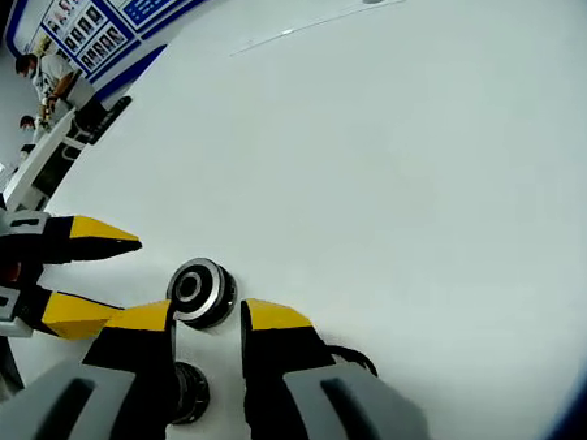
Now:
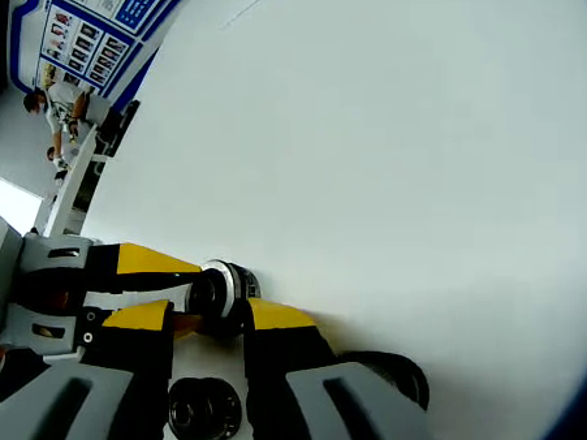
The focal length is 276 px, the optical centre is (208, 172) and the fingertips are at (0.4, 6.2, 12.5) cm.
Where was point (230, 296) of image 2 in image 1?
[214, 293]
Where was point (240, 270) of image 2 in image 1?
[224, 271]
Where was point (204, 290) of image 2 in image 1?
[189, 285]
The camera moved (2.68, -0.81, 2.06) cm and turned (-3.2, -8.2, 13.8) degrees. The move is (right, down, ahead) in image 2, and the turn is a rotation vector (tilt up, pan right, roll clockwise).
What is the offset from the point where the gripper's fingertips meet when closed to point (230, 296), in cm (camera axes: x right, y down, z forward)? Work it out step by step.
Same point in image 1: (214, 293)
Lens distortion: small
Without the rotation = (214, 293) rotated by (3.2, 8.2, -13.8) degrees = (280, 268)
Parallax in x = 280 - 230 = 50 px
Pixels from centre = 280 - 208 = 72 px
Depth = (focal length × move right - pixels from centre × move ahead) / parallax = (276 × 2.68 - 72 × 2.06) / 50 = (739.68 - 148.32) / 50 = 591.36 / 50 = 11.8 cm
Right of the camera ≈ 1.0 cm
Down from the camera ≈ 5.8 cm
From the fingertips = (right, down, depth) - fingertips = (1.0, 5.8, 11.8) - (0.4, 6.2, 12.5) = (0.6, -0.4, -0.7) cm
If I closed now, would that point be between the fingertips? yes
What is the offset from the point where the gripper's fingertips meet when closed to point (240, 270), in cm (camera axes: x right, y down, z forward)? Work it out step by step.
Same point in image 1: (224, 271)
Lens distortion: small
Without the rotation = (224, 271) rotated by (3.2, 8.2, -13.8) degrees = (285, 245)
Parallax in x = 285 - 240 = 45 px
Pixels from centre = 285 - 208 = 77 px
Depth = (focal length × move right - pixels from centre × move ahead) / parallax = (276 × 2.68 - 77 × 2.06) / 45 = (739.68 - 158.62) / 45 = 581.06 / 45 = 12.9 cm
Right of the camera ≈ 1.6 cm
Down from the camera ≈ 4.8 cm
From the fingertips = (right, down, depth) - fingertips = (1.6, 4.8, 12.9) - (0.4, 6.2, 12.5) = (1.2, -1.4, 0.4) cm
If I closed now, would that point be between the fingertips? maybe
